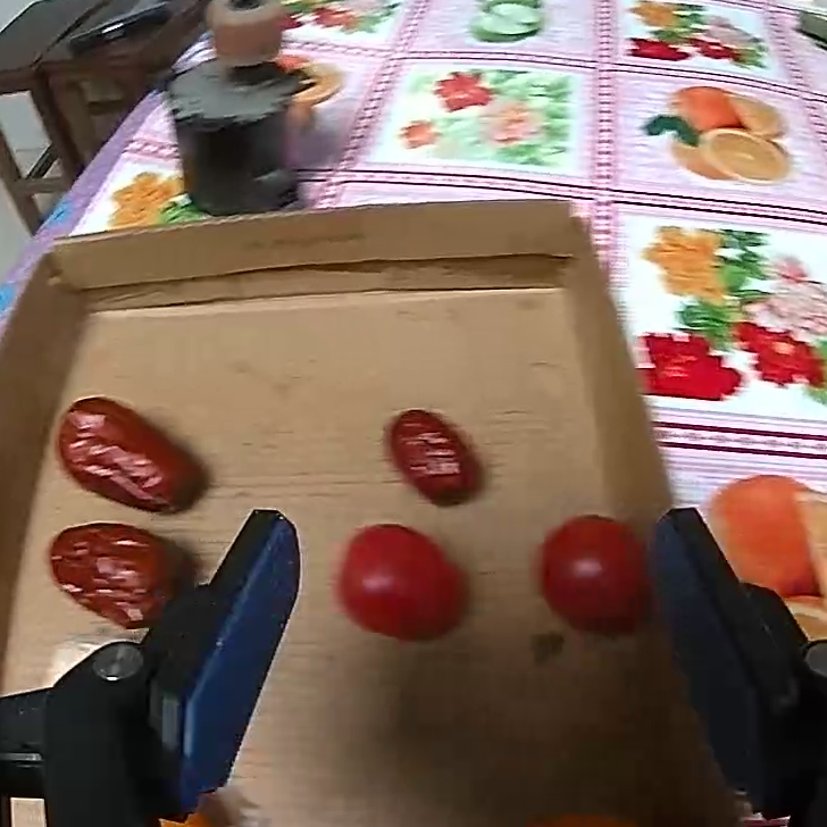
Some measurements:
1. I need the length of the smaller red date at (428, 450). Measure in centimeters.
It comes to about 3.2 cm.
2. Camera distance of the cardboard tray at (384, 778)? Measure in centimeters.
Maybe 15.4 cm.
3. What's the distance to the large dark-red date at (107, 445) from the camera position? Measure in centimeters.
Roughly 18.7 cm.
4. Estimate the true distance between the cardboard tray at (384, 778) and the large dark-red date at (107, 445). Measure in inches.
That's roughly 4.8 in.
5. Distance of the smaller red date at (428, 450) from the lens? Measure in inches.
Roughly 7.9 in from the viewpoint.
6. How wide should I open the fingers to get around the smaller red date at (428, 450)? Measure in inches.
I'd say 0.8 in.
